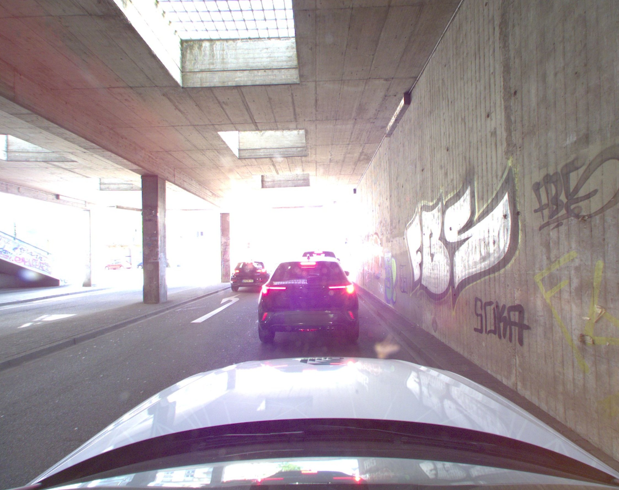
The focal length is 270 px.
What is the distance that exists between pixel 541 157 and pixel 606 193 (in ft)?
2.27

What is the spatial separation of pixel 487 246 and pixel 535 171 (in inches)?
38.4

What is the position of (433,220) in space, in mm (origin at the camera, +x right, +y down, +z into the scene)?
(2189, -414, 4658)

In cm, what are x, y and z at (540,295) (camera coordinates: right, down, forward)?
(214, 46, 238)

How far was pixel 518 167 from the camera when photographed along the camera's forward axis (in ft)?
8.75

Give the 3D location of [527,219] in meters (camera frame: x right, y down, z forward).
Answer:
(2.14, -0.24, 2.55)

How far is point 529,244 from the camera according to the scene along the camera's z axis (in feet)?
8.26

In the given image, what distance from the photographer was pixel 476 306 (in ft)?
11.0

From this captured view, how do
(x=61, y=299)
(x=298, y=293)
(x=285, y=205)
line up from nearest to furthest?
(x=298, y=293)
(x=61, y=299)
(x=285, y=205)

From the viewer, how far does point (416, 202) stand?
5383 mm

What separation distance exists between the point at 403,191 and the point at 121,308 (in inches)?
326

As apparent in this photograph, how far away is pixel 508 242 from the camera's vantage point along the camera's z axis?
2767mm

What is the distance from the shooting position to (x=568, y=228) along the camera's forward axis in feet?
6.96

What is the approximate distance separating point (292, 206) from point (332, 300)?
14011 millimetres

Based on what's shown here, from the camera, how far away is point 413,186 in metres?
5.61

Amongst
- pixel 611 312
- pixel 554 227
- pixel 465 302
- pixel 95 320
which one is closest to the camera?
pixel 611 312

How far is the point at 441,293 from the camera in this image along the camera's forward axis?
14.2ft

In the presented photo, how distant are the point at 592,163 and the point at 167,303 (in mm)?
9836

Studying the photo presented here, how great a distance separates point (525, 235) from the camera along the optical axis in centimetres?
256

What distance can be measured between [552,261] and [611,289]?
52 centimetres

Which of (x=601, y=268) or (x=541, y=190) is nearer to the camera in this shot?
(x=601, y=268)

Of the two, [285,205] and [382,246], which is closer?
[382,246]

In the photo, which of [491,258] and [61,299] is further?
[61,299]
